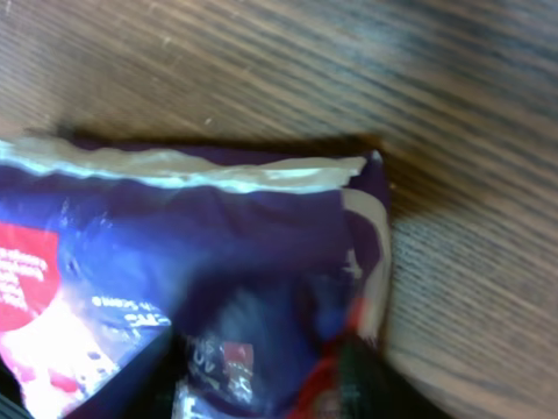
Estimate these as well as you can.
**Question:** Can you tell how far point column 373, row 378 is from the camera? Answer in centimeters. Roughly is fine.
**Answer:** Around 7 cm.

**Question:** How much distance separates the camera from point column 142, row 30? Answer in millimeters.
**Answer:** Around 113 mm.

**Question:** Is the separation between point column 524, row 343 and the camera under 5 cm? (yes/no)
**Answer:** No.

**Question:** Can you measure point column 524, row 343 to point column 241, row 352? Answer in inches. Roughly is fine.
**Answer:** Around 4 in.

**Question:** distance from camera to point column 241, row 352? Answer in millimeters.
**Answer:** Around 80 mm.

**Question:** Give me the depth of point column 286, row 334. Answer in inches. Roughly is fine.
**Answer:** Around 3 in.

